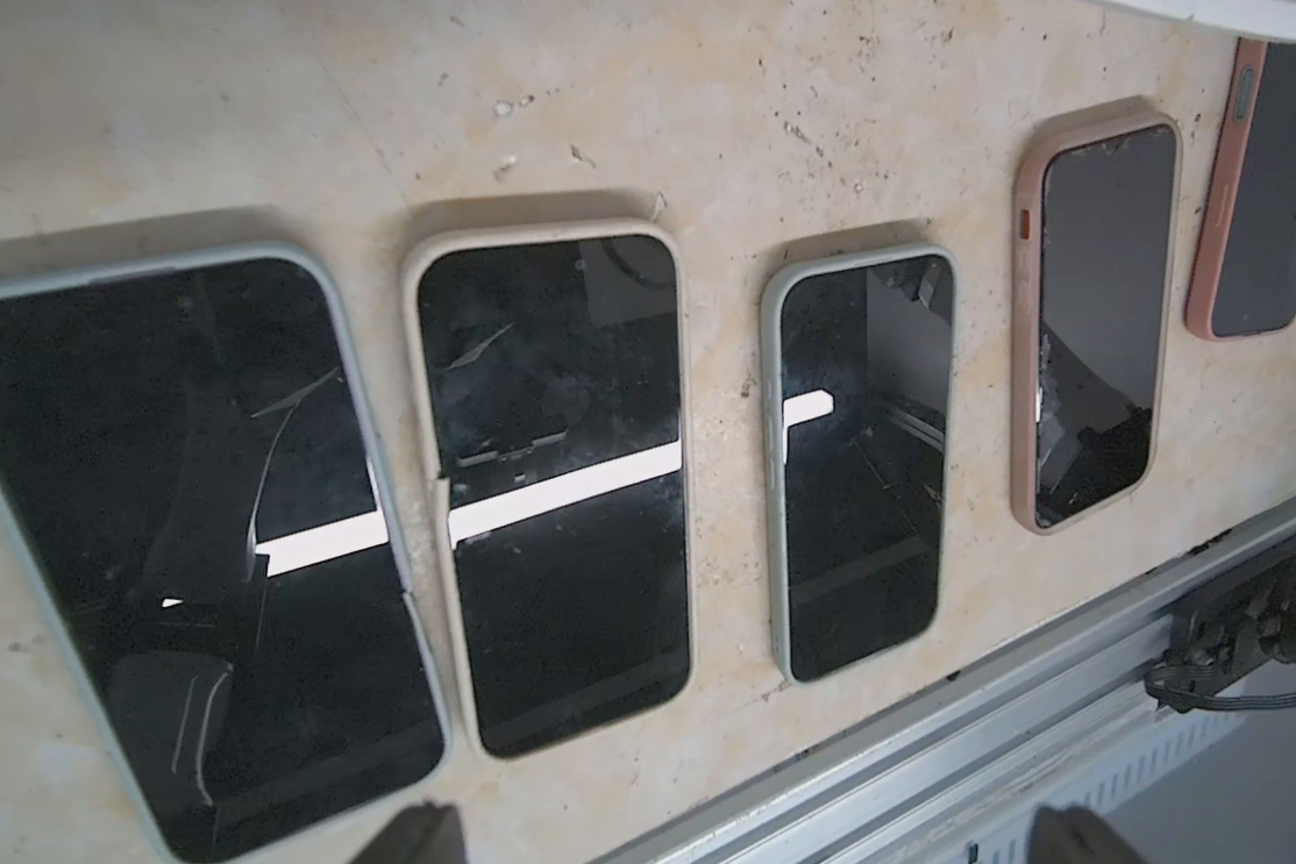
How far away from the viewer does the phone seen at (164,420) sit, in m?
0.17

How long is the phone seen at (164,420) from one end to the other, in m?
0.15

